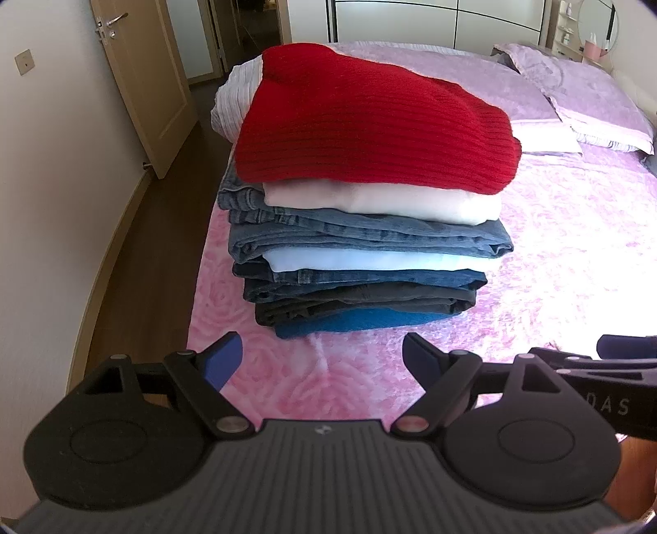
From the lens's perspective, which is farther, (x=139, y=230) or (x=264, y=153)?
(x=139, y=230)

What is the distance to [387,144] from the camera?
0.21 m

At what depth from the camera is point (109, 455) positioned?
0.04 metres

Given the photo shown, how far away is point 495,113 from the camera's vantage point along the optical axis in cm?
23.9

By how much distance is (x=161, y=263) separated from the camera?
3.804 ft

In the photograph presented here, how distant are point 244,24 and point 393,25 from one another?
94.70 inches

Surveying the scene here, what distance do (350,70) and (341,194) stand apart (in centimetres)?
12.8

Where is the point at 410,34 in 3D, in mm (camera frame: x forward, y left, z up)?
(1527, -565, 1496)

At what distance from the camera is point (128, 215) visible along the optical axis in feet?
4.25

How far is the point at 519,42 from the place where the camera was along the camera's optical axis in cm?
148.5

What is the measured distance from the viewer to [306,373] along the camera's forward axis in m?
0.36

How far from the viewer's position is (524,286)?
1.428ft

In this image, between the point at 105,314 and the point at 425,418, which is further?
the point at 105,314

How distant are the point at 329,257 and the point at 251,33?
157.06 inches

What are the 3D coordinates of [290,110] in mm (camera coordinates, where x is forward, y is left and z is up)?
(226, 27, 125)

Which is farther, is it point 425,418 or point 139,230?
point 139,230

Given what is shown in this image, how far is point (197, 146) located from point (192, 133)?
0.23 meters
